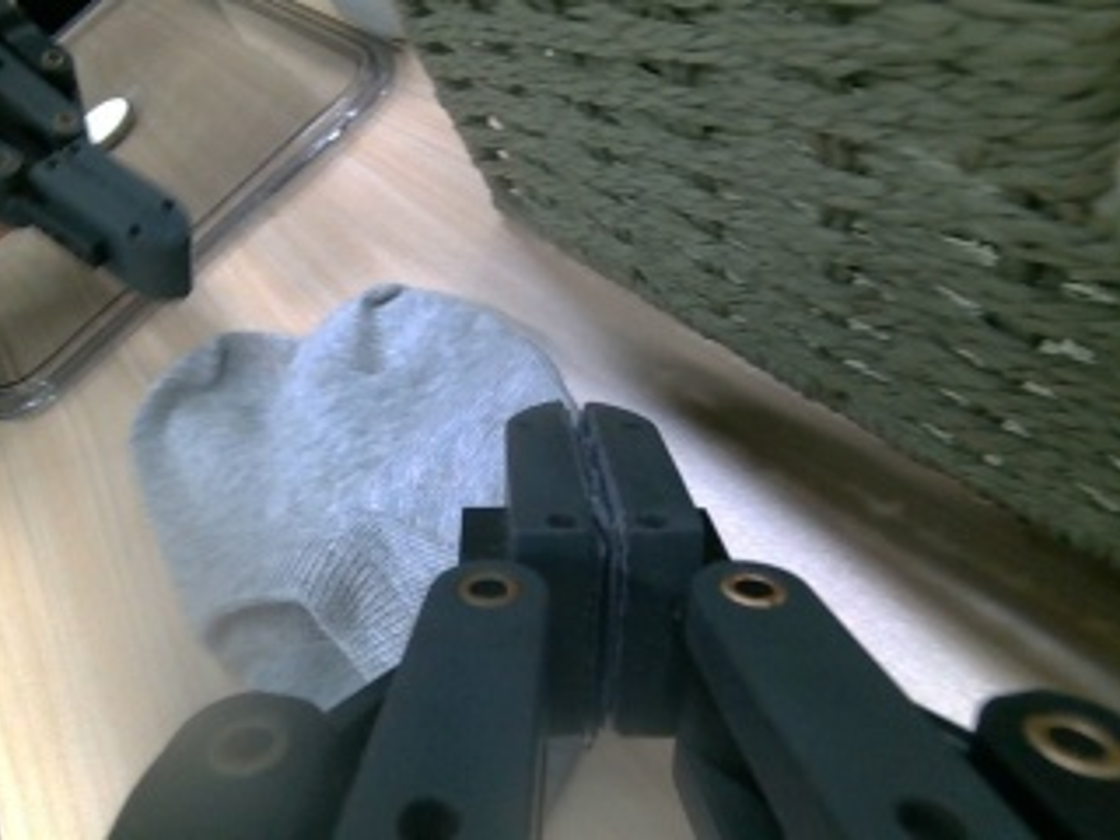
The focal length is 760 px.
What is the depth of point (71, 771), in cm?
18.2
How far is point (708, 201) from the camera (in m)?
0.13
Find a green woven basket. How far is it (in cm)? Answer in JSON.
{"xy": [911, 187], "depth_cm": 9.6}
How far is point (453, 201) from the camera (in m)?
0.24
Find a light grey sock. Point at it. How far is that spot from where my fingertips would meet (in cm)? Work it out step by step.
Where the fingertips would meet: pixel (565, 461), depth ~ 11.2 cm
Light grey sock: pixel (320, 439), depth ~ 18.9 cm
Forward = object depth - fingertip depth = 18.9 - 11.2 = 7.7 cm
Right of the fingertips ~ -5.5 cm
Down from the fingertips ~ -0.1 cm
Total distance = sqrt(forward**2 + right**2 + down**2) = sqrt(7.7**2 + (-5.5)**2 + (-0.1)**2) = 9.5 cm
